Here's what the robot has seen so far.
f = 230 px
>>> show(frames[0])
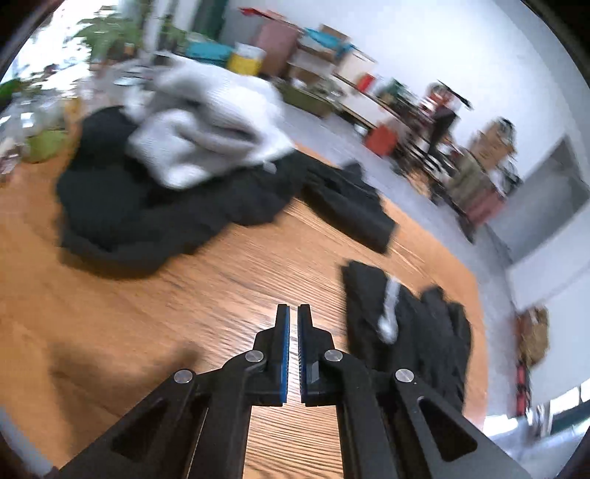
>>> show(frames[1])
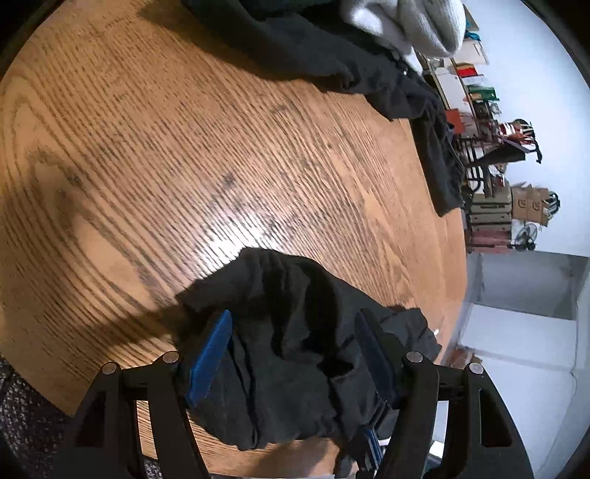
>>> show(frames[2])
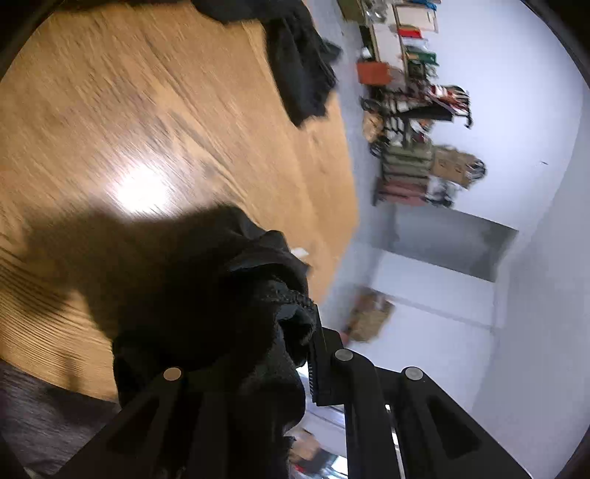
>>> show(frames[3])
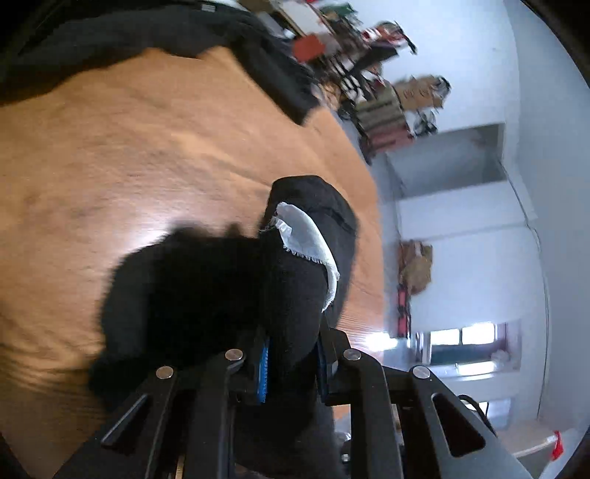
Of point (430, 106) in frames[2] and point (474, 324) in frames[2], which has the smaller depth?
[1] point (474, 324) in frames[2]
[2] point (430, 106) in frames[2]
[2]
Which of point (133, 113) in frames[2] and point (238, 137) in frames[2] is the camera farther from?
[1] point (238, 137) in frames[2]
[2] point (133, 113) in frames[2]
[1]
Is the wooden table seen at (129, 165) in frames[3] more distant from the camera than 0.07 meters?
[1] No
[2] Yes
[2]
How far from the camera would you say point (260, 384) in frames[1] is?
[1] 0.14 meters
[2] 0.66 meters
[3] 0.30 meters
[1]
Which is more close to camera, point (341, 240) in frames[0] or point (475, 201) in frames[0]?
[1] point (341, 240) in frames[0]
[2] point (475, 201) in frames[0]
[1]
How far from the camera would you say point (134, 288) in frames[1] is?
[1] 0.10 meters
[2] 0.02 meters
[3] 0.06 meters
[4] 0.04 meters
[1]
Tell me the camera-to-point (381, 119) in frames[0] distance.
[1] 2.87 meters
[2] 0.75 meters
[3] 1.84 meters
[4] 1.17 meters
[3]
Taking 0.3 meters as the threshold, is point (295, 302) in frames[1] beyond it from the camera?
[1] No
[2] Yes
[1]
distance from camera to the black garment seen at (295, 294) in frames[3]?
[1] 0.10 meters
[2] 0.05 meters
[1]
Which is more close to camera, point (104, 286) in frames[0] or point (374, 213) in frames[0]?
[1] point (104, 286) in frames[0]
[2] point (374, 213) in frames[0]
[1]
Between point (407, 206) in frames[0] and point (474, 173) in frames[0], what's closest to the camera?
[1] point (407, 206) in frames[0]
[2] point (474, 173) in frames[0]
[1]
